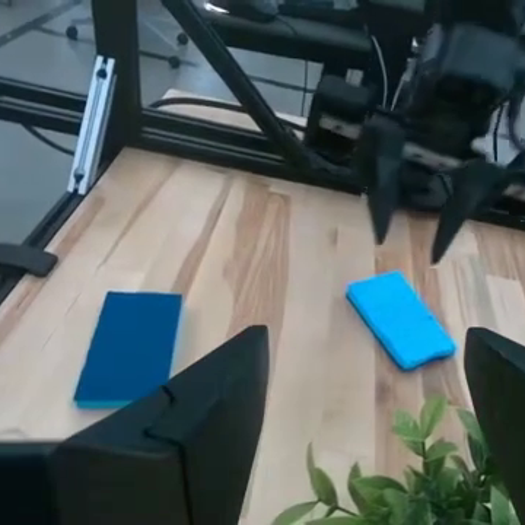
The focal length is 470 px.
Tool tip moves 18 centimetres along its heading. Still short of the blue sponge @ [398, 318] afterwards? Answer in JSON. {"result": true}
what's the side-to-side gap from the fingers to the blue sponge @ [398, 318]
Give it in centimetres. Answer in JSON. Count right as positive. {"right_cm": 6.2}
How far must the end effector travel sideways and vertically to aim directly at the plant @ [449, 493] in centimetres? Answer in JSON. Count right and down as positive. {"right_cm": 5.1, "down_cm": 13.0}
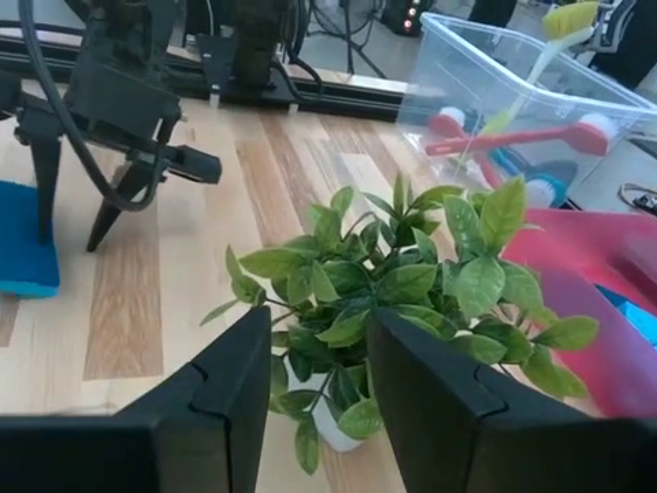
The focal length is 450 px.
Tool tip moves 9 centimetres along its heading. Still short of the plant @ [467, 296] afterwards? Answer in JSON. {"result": false}
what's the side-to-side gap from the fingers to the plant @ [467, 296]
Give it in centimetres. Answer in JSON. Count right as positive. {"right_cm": 5.6}
